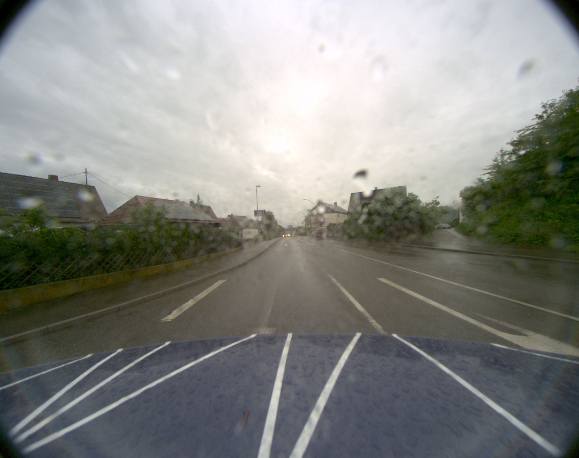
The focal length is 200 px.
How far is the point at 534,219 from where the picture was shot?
12.0 meters

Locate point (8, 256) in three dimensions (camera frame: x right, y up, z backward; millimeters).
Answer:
(-6245, -562, -4507)

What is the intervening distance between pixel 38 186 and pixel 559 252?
4070 cm

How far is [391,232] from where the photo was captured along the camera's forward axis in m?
21.5

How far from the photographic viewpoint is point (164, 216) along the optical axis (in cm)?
1187

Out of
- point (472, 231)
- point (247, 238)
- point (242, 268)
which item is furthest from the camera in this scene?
point (247, 238)

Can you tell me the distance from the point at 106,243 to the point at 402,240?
21934 mm

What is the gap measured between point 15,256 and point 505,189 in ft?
91.2

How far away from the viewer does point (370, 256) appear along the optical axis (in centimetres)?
1213

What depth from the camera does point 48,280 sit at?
4.97 meters

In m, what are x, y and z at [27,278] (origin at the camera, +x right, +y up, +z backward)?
(-6.04, -1.08, -4.67)

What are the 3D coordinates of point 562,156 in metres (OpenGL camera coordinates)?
(13.99, 3.81, -10.45)

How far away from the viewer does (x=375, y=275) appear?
7131mm

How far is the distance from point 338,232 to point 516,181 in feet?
73.4

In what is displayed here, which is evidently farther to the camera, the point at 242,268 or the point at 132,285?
the point at 242,268

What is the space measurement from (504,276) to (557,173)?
1082cm

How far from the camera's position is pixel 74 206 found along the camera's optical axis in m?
22.2

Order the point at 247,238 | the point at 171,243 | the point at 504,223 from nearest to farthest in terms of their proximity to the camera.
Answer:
the point at 171,243 → the point at 504,223 → the point at 247,238

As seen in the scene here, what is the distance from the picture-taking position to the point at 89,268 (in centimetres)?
571

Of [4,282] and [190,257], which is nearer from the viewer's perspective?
[4,282]

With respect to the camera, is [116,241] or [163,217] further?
[163,217]

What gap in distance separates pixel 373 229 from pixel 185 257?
2037 centimetres

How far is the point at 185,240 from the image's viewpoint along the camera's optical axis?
9.57 meters
